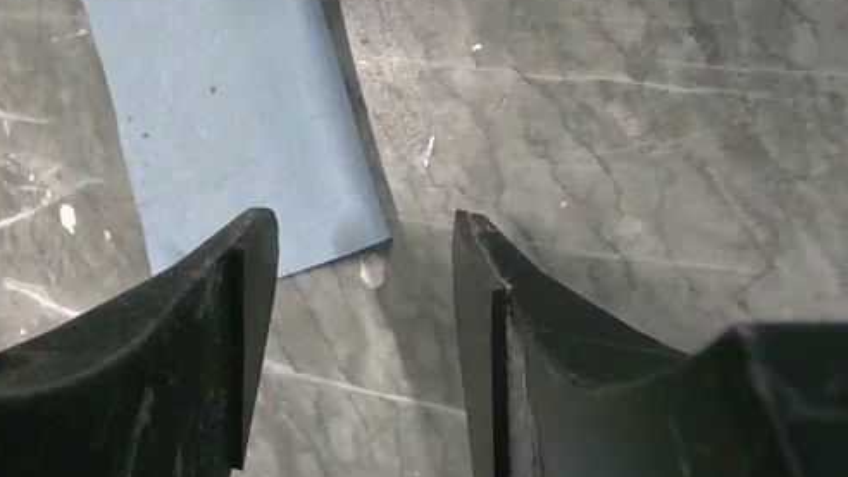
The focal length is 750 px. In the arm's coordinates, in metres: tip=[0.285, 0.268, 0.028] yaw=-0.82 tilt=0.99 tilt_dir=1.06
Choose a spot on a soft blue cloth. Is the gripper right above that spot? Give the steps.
Soft blue cloth: pixel (240, 135)
Spot straight below the gripper: (402, 224)
Gap right in the image ≈ -0.041 m
Gap up in the image ≈ 0.021 m
Image right, in the arm's axes = (cos(yaw), sin(yaw)) = (cos(-0.82), sin(-0.82)) = (0.682, -0.731)
Image up, in the arm's axes = (-sin(yaw), cos(yaw)) = (0.731, 0.682)
Move = gap right * image right + gap up * image up = -0.041 * (0.682, -0.731) + 0.021 * (0.731, 0.682) = (-0.013, 0.044) m
Goal = tip + move = (0.285, 0.268) + (-0.013, 0.044) = (0.272, 0.312) m
Length of the move = sqrt((-0.013)^2 + 0.044^2) = 0.046 m
Lined up (within 0.02 m)? 0.046 >= 0.02, so no
